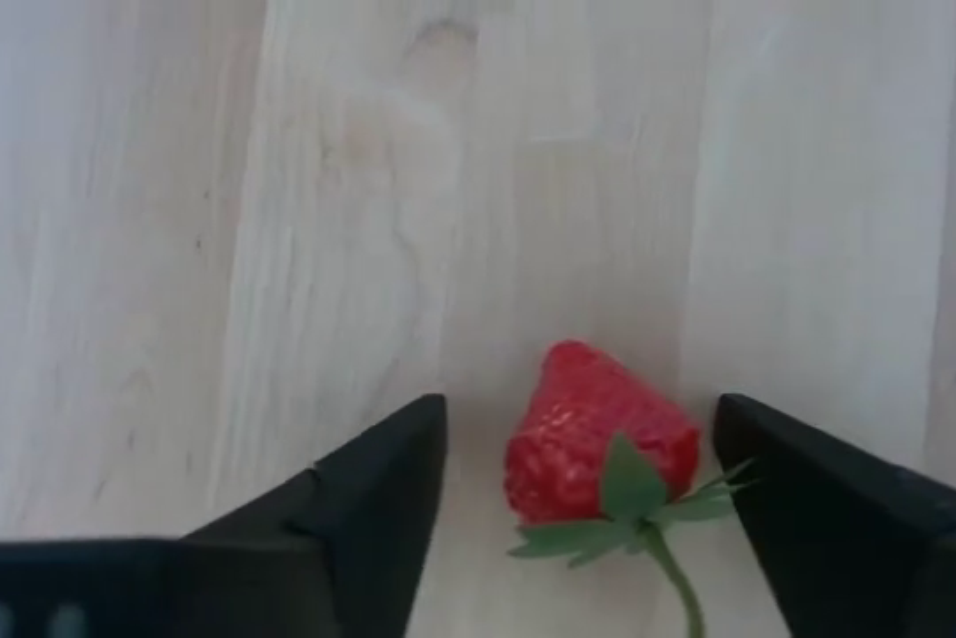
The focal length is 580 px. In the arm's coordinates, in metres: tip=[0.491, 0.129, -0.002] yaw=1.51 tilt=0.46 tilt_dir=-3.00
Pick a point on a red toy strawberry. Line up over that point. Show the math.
Red toy strawberry: pixel (604, 449)
Going straight down, the gripper lands at: (588, 424)
Gap right in the picture ≈ 0.002 m
Gap up in the picture ≈ -0.002 m
Picture right, in the arm's axes = (cos(yaw), sin(yaw)) = (cos(1.51), sin(1.51)) = (0.061, 0.998)
Picture up, in the arm's axes = (-sin(yaw), cos(yaw)) = (-0.998, 0.061)
Move = gap right · picture right + gap up · picture up = 0.002 · (0.061, 0.998) + (-0.002) · (-0.998, 0.061) = (0.002, 0.002) m
New position = tip + move = (0.491, 0.129) + (0.002, 0.002) = (0.493, 0.131) m
Length of the move = √(0.002² + 0.002²) = 0.003 m
Already lined up (within 0.02 m)? 0.003 < 0.02, so yes
